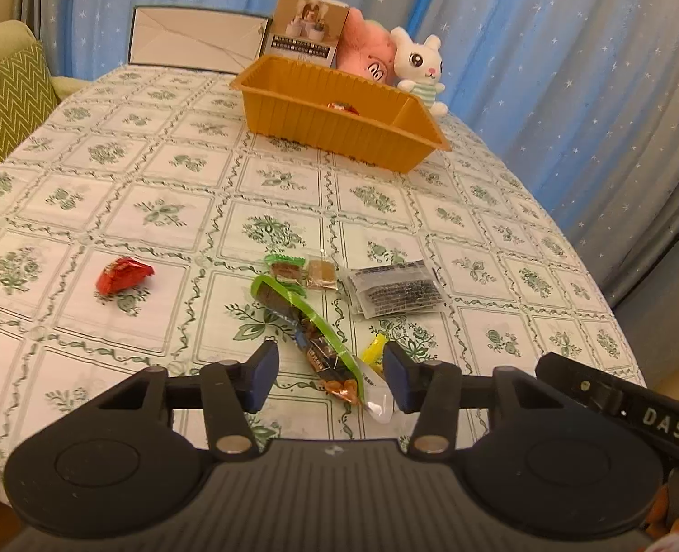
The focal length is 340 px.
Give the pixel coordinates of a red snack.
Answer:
[343, 107]

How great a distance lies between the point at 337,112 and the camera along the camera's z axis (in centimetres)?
34.4

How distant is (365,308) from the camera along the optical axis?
0.235 m

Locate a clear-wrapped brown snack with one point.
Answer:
[322, 275]

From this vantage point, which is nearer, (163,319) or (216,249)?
(163,319)

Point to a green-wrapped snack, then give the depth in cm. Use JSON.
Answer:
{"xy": [286, 272], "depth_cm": 23.8}

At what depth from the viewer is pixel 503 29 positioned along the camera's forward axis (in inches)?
26.07

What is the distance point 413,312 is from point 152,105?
432 mm

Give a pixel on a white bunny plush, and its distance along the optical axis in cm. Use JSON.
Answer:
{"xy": [421, 68], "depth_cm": 55.9}

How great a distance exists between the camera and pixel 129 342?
177mm

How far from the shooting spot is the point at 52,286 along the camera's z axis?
0.574 feet

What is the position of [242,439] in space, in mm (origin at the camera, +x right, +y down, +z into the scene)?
(-20, 34, 62)

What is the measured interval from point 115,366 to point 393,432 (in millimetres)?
174

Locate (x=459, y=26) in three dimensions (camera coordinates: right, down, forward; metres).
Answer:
(0.309, -0.628, 0.643)

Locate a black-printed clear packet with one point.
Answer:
[394, 288]

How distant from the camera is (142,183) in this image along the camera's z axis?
273 millimetres

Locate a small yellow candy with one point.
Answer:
(374,352)

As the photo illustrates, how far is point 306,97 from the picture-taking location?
1.639ft

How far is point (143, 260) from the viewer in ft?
0.718

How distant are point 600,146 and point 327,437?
3.944 ft

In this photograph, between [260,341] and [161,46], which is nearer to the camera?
[260,341]

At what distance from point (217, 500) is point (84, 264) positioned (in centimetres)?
23.0

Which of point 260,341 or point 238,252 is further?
point 238,252
